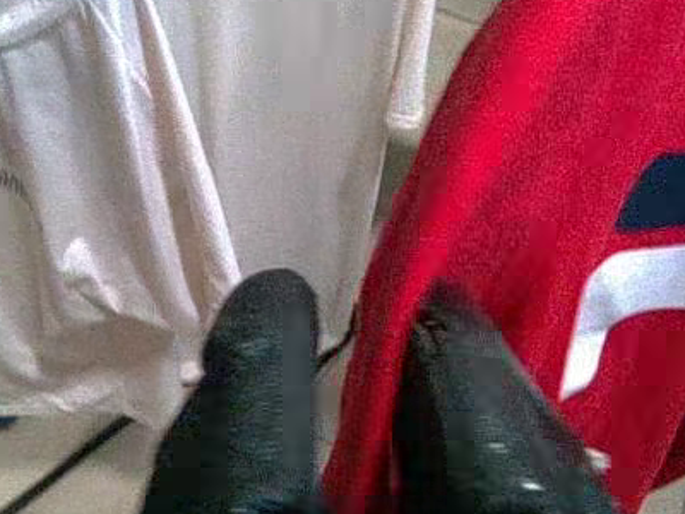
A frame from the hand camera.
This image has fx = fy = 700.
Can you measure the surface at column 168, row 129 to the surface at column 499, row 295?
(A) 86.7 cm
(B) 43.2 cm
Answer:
B
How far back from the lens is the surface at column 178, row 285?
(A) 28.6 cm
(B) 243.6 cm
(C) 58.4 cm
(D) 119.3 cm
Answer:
C
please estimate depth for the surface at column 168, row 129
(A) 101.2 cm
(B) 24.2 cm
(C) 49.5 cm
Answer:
C
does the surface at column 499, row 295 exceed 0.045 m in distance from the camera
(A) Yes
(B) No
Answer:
A
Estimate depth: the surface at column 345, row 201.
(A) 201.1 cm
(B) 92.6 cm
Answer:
B
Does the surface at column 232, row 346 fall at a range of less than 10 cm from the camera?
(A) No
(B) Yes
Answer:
B
